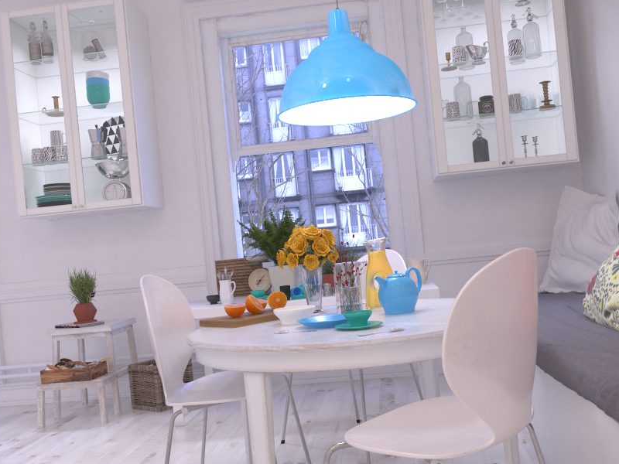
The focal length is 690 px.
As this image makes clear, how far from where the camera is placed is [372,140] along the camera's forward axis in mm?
4620

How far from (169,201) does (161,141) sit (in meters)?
0.41

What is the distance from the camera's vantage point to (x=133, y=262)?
4666mm

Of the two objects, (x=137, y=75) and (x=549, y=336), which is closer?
(x=549, y=336)

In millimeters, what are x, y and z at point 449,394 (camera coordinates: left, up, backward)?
(-780, -900, -3782)

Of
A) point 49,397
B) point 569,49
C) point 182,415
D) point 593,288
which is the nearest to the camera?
point 593,288

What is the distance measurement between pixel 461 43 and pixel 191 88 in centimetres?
179

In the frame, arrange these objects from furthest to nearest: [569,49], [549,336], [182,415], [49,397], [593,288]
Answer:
[49,397]
[569,49]
[182,415]
[593,288]
[549,336]

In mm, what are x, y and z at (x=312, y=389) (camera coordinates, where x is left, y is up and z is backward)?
(-22, -980, -4260)

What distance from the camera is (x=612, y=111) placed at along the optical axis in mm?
3683

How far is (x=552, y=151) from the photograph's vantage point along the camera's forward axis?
13.0 ft

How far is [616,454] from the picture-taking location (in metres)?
1.70

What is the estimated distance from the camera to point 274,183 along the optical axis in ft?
26.1

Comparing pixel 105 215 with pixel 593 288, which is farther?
pixel 105 215

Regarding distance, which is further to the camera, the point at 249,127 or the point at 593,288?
the point at 249,127

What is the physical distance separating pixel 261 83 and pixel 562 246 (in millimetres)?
2242

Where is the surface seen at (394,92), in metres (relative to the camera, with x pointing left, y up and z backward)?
(-0.32, 0.52, -2.55)

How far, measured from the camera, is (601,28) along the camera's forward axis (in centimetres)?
374

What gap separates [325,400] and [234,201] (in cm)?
154

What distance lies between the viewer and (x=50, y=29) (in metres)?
4.33

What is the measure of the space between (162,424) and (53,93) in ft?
7.06

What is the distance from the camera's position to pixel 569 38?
435 cm

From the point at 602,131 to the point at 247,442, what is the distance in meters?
2.66
